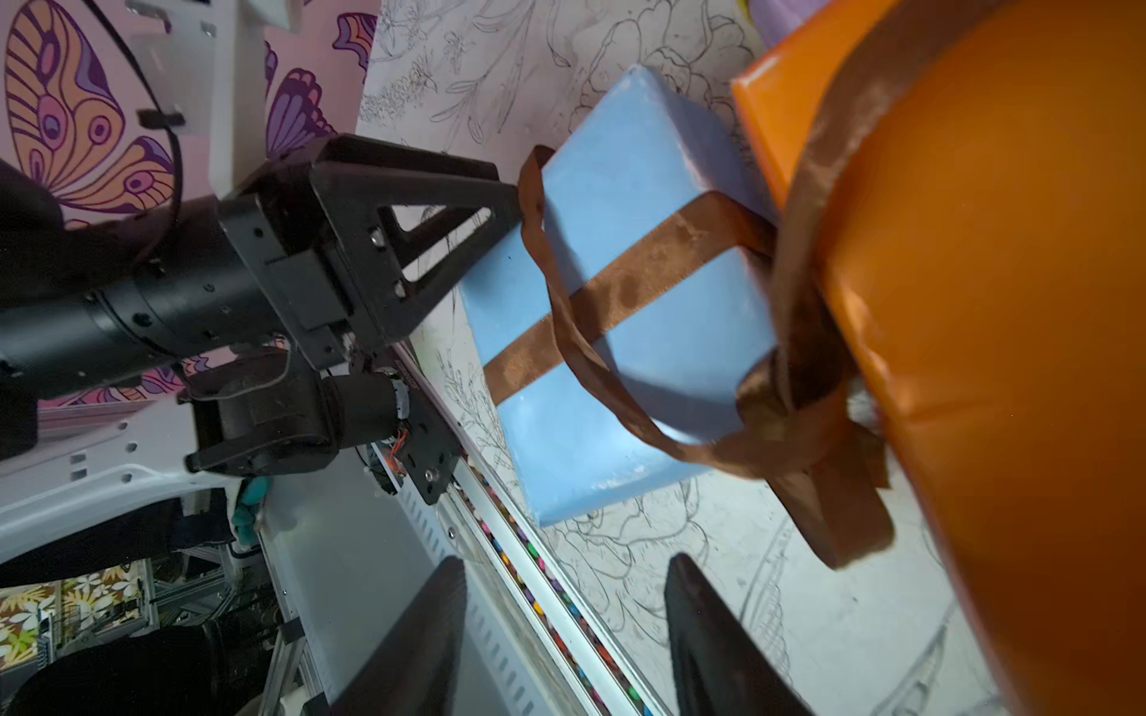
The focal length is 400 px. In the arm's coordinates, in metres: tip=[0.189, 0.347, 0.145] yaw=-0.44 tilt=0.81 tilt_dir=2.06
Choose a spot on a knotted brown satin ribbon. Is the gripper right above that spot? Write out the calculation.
Knotted brown satin ribbon: at (778, 389)
Where the gripper would land: (743, 457)
Offset right in the picture ≈ 0.035 m
Offset up in the picture ≈ 0.042 m
Picture right, in the arm's axes = (cos(yaw), sin(yaw)) = (cos(-0.44), sin(-0.44)) = (0.905, -0.426)
Picture up, in the arm's axes = (-sin(yaw), cos(yaw)) = (0.426, 0.905)
Move = offset right · picture right + offset up · picture up = 0.035 · (0.905, -0.426) + 0.042 · (0.426, 0.905) = (0.050, 0.023) m
Target = tip + move = (0.189, 0.347) + (0.050, 0.023) = (0.239, 0.370) m
Distance to move = √(0.050² + 0.023²) = 0.055 m
Lined up (within 0.02 m)? 0.055 ≥ 0.02, so no
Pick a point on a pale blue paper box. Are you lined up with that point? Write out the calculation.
Pale blue paper box: at (650, 155)
Where the gripper would land: (743, 457)
Offset right in the picture ≈ -0.008 m
Offset up in the picture ≈ 0.115 m
Picture right, in the arm's axes = (cos(yaw), sin(yaw)) = (cos(-0.44), sin(-0.44)) = (0.905, -0.426)
Picture up, in the arm's axes = (-sin(yaw), cos(yaw)) = (0.426, 0.905)
Move = offset right · picture right + offset up · picture up = -0.008 · (0.905, -0.426) + 0.115 · (0.426, 0.905) = (0.042, 0.107) m
Target = tip + move = (0.189, 0.347) + (0.042, 0.107) = (0.231, 0.454) m
Distance to move = √(0.042² + 0.107²) = 0.115 m
Lined up (within 0.02 m)? 0.115 ≥ 0.02, so no
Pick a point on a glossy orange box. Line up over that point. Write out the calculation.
Glossy orange box: at (992, 309)
Where the gripper would land: (743, 457)
Offset right in the picture ≈ 0.072 m
Offset up in the picture ≈ 0.058 m
Picture right, in the arm's axes = (cos(yaw), sin(yaw)) = (cos(-0.44), sin(-0.44)) = (0.905, -0.426)
Picture up, in the arm's axes = (-sin(yaw), cos(yaw)) = (0.426, 0.905)
Move = offset right · picture right + offset up · picture up = 0.072 · (0.905, -0.426) + 0.058 · (0.426, 0.905) = (0.090, 0.022) m
Target = tip + move = (0.189, 0.347) + (0.090, 0.022) = (0.279, 0.369) m
Distance to move = √(0.090² + 0.022²) = 0.093 m
Already lined up (within 0.02 m)? 0.093 ≥ 0.02, so no
